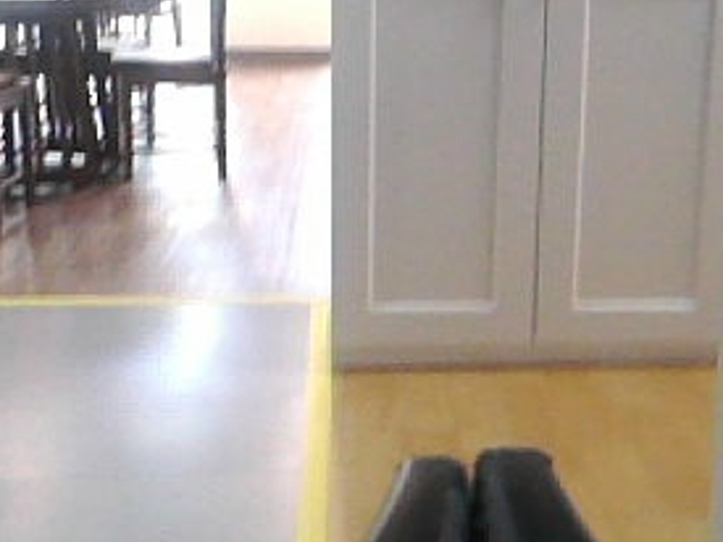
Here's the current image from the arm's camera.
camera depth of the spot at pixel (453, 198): 2.46 meters
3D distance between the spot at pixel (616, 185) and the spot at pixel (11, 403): 1.30 meters
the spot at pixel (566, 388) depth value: 2.52 meters
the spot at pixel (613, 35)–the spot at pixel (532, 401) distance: 0.72 meters
